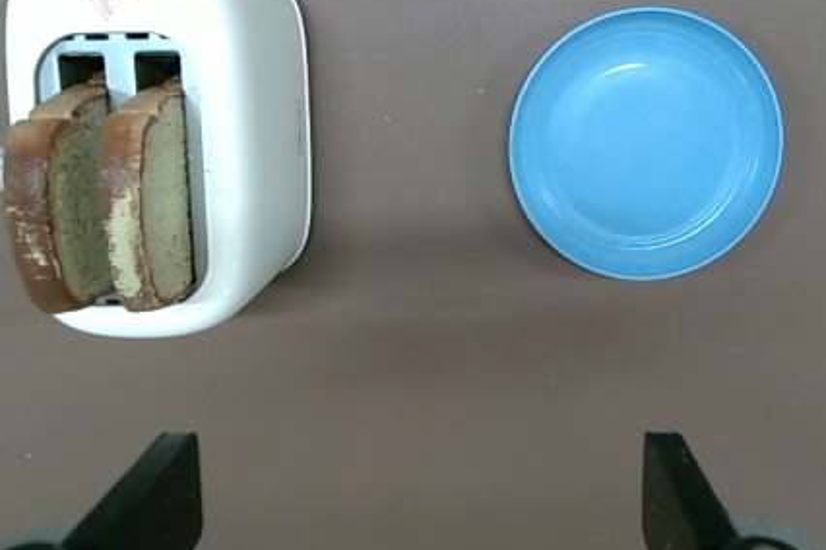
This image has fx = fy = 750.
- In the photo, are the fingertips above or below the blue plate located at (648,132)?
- The fingertips appear below the blue plate located at (648,132) in the photo.
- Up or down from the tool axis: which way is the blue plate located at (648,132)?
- In the gripper's own frame, the vertical direction toward the blue plate located at (648,132) is up.
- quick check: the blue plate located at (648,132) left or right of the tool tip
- From what I can see, right.
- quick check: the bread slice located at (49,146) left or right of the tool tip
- From what I can see, left.
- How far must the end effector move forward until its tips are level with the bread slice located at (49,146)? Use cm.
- 18.6 centimeters.
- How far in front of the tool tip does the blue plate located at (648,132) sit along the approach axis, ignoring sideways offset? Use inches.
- The blue plate located at (648,132) is 15.9 inches ahead.
